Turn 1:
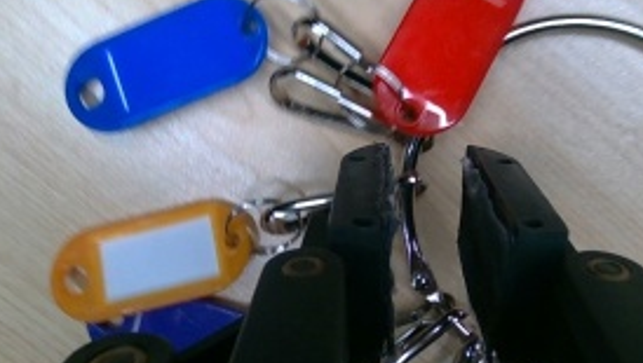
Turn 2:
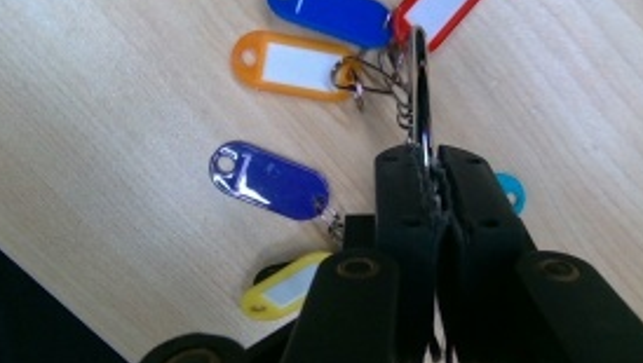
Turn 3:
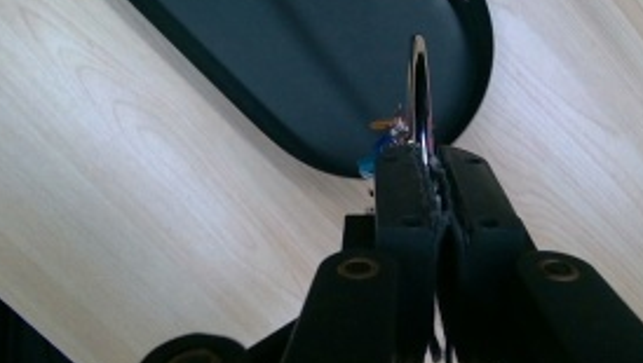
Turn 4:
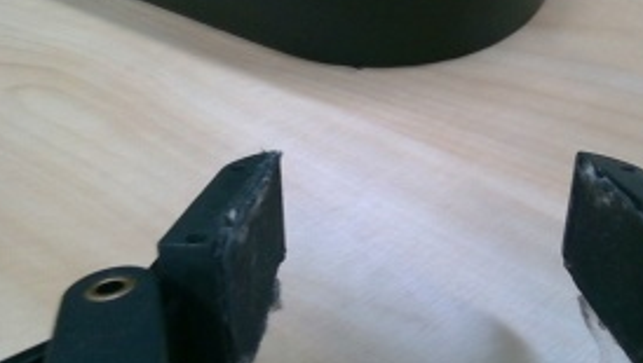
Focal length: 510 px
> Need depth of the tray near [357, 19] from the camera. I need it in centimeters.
about 15.7 centimetres
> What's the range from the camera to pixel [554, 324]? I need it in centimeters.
about 11.5 centimetres
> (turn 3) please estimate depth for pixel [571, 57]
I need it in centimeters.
about 31.9 centimetres
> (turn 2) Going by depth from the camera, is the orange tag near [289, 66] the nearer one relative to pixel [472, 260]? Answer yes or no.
no
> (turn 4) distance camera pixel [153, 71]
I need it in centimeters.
about 17.8 centimetres
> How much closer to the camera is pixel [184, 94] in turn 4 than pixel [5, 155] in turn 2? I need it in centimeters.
3.3 centimetres
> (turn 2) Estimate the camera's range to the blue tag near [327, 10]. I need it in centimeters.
about 18.3 centimetres
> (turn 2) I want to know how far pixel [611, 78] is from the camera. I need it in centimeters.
about 19.6 centimetres
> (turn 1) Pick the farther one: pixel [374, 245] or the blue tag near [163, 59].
the blue tag near [163, 59]
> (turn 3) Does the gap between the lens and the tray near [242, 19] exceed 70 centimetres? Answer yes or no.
no
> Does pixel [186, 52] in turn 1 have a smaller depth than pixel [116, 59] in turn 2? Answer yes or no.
yes
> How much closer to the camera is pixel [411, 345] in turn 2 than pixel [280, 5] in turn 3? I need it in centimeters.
23.8 centimetres
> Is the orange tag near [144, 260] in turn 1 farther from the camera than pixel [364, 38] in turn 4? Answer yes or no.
no
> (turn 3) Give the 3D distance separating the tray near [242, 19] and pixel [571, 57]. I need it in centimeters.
about 21.4 centimetres
